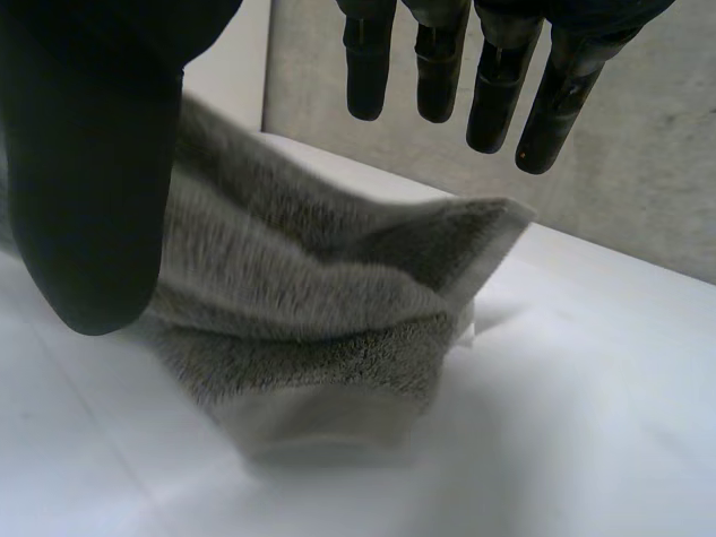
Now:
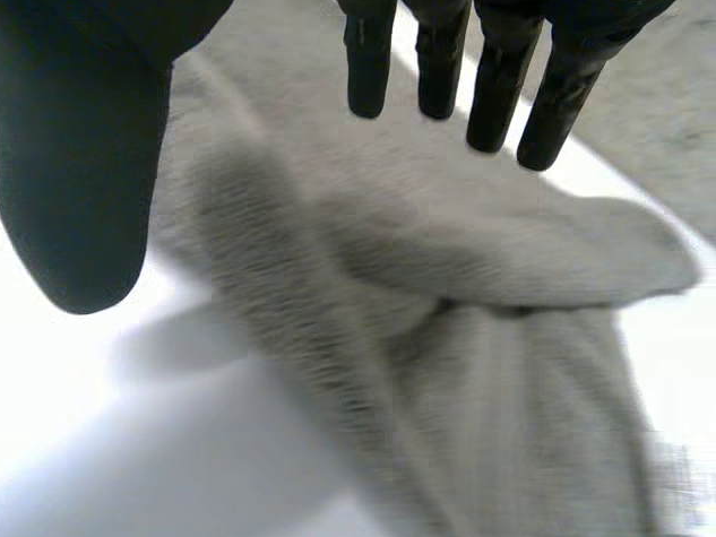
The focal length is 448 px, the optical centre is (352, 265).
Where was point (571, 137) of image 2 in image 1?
[620, 253]
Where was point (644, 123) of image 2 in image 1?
[699, 220]
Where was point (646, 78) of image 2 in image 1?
[679, 176]
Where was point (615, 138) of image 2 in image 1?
[672, 243]
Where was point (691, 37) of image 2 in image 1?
[711, 127]
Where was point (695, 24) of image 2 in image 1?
[708, 115]
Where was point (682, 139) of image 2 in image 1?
out of view
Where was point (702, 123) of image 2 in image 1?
out of view
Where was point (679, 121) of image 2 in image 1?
out of view
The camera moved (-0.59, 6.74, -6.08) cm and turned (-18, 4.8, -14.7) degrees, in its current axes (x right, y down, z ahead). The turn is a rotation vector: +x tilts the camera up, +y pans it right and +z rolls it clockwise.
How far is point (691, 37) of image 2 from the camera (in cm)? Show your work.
Match in image 1: (711, 127)
Lens distortion: small
Corrected for the turn = (711, 127) rotated by (18, -4.8, 14.7) degrees = (733, 73)
Disparity in x = 733 - 691 = 42 px
Pixels from centre = 733 - 352 = 381 px
Depth = (focal length × move right - pixels from centre × move ahead) / disparity = (448 × (-0.59) - 381 × (-6.08)) / 42 = (-264.32 - (-2316.48)) / 42 = 2052.16 / 42 = 48.9 cm
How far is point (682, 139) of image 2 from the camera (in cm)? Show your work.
Match in image 1: out of view, so can't triangulate
Depth by eye ≈ 51.5 cm
